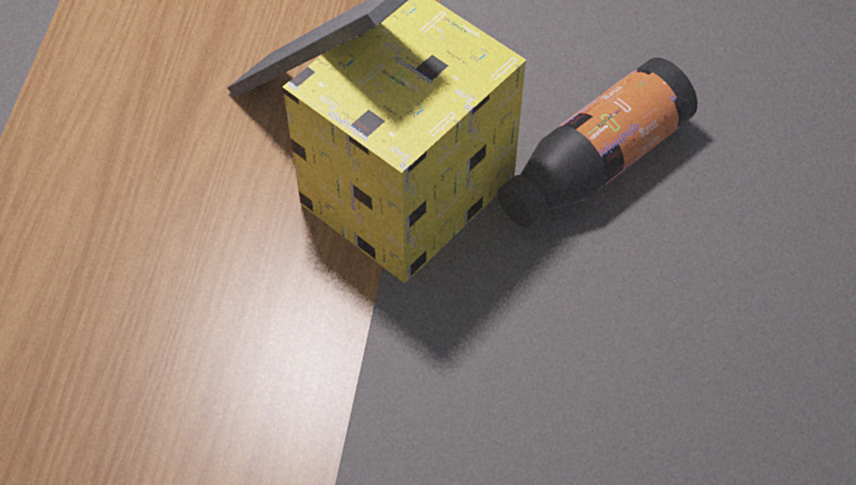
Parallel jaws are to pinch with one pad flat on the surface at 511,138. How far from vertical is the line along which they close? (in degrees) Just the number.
90
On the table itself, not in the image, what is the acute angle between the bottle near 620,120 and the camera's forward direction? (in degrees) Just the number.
48
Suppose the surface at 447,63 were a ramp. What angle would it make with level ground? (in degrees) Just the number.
0
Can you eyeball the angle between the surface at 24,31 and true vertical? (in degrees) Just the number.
90
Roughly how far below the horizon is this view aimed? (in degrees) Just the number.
57
